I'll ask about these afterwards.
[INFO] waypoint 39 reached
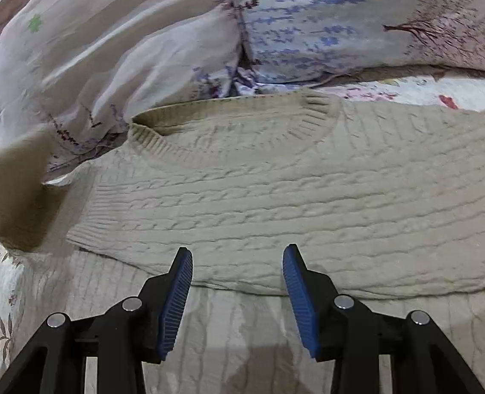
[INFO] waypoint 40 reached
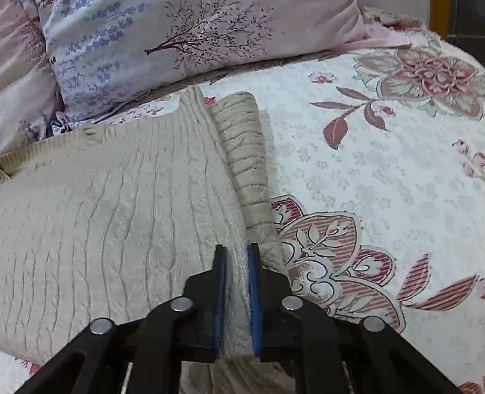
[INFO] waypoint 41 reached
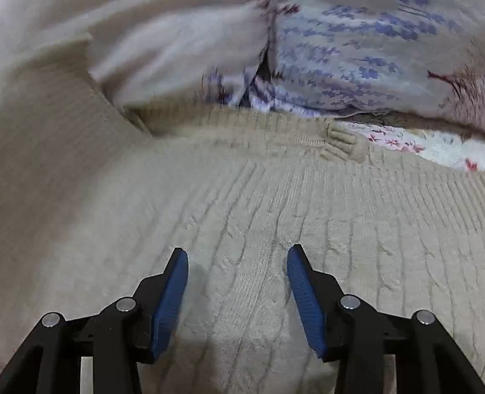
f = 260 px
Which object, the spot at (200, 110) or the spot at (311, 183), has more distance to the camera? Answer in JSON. {"estimate": "spot at (200, 110)"}
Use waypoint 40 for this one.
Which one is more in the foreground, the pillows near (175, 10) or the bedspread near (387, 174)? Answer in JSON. {"estimate": "bedspread"}
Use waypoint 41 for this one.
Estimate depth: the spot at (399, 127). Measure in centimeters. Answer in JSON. {"estimate_cm": 20.1}
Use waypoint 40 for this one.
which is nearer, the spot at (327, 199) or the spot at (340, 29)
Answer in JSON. {"estimate": "spot at (327, 199)"}
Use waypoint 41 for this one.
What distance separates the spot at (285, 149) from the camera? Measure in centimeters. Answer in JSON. {"estimate_cm": 19.3}
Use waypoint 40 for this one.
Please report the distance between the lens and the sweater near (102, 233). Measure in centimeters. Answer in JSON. {"estimate_cm": 14.4}
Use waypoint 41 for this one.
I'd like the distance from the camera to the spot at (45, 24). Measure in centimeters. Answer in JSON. {"estimate_cm": 15.4}
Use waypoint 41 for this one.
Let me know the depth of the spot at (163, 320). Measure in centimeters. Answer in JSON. {"estimate_cm": 7.4}
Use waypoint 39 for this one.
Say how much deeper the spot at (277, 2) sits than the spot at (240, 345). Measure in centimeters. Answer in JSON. {"estimate_cm": 5.6}
